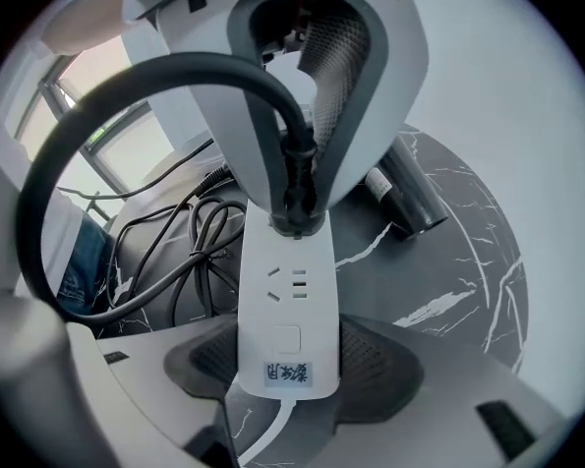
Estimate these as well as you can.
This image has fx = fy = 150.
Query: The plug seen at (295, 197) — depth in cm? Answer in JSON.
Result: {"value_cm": 6.6}
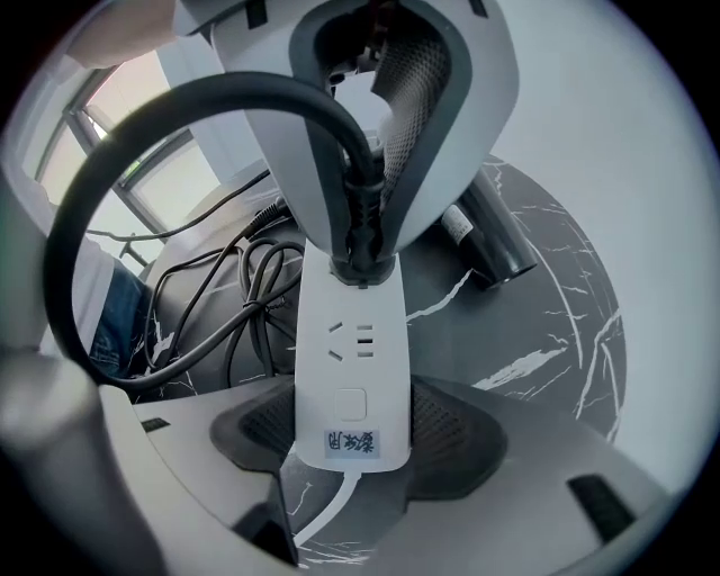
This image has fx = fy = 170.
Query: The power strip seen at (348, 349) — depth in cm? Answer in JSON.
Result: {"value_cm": 8.4}
